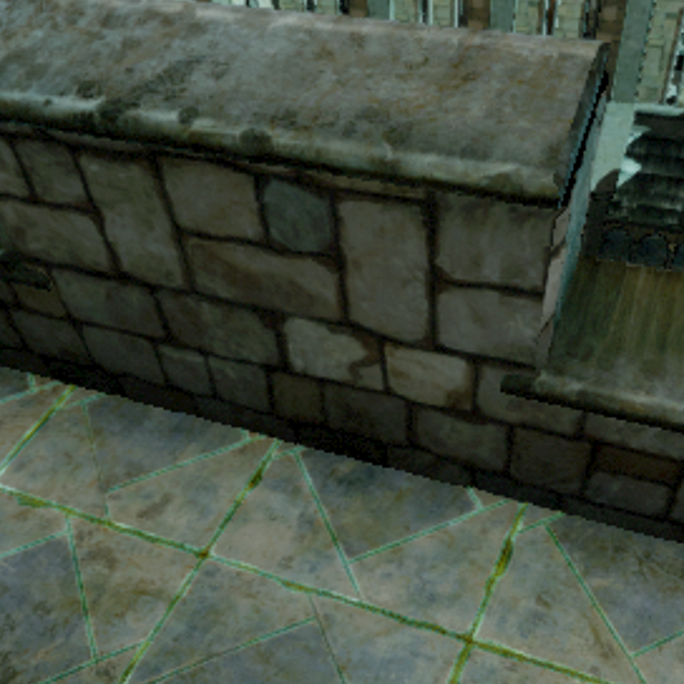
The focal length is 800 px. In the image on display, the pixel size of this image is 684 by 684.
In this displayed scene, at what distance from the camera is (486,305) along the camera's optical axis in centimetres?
281

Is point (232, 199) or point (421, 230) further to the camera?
point (232, 199)

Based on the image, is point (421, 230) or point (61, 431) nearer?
point (421, 230)

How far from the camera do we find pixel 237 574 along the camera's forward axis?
11.1 feet

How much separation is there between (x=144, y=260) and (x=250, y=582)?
1405mm

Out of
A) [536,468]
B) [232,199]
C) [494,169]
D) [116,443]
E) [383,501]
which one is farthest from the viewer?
[116,443]

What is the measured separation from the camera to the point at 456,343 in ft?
9.79

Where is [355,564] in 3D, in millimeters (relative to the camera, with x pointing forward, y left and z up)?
(3350, -60, -968)

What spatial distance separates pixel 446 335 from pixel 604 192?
19354mm

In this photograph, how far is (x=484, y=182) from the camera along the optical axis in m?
2.45

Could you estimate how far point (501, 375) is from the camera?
3012 mm

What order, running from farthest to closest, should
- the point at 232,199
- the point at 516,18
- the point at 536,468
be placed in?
the point at 516,18, the point at 536,468, the point at 232,199

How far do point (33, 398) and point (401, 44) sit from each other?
263cm

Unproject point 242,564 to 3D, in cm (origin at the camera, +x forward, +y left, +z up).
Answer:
(340, 43, -98)

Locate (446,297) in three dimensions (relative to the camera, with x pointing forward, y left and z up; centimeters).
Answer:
(286, -37, 14)

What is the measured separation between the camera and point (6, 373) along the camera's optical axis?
441 centimetres

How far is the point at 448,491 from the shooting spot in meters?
3.58

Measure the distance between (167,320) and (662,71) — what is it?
19.9m

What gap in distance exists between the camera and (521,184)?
2408 mm

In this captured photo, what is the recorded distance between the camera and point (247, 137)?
8.89 feet

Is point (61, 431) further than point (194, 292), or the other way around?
point (61, 431)

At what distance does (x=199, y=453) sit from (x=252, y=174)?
1.56 m

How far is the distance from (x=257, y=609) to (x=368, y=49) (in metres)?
2.17
